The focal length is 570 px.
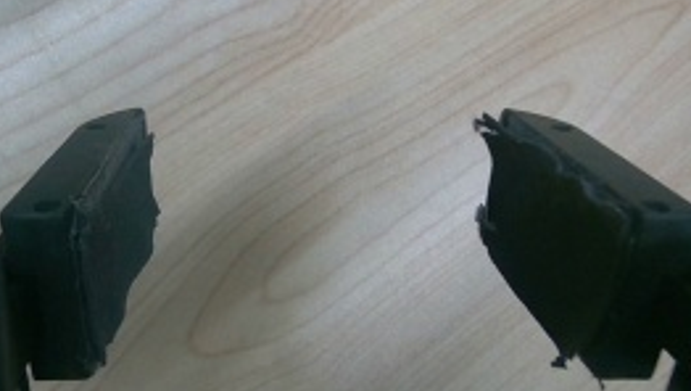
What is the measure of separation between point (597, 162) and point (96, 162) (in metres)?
0.08

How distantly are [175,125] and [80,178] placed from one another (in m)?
0.06

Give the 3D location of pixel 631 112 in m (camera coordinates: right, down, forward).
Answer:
(0.083, -0.025, 0.176)

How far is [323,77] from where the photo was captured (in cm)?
15.0

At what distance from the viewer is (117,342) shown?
5.24 inches

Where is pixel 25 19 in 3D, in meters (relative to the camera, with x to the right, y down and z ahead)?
(-0.079, -0.043, 0.130)

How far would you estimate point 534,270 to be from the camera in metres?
0.10

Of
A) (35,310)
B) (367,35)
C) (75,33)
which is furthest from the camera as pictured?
(367,35)

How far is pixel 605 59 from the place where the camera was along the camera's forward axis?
6.86 inches

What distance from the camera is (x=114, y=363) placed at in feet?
0.43

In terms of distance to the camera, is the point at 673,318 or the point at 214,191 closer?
the point at 673,318

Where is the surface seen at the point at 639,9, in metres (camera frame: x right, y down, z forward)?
(0.087, -0.056, 0.179)

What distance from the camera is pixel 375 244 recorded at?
15.2 cm

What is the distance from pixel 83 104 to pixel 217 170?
0.121 feet

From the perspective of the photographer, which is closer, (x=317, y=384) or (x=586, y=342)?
(x=586, y=342)

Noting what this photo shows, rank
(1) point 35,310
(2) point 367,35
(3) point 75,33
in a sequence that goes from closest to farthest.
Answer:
(1) point 35,310, (3) point 75,33, (2) point 367,35

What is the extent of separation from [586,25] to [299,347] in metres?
0.12

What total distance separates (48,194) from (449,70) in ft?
0.38

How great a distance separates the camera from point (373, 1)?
0.15 m

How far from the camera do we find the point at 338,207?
0.15m

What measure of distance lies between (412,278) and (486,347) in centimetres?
2.7

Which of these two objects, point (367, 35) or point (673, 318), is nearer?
point (673, 318)

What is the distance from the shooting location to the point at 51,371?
76 millimetres
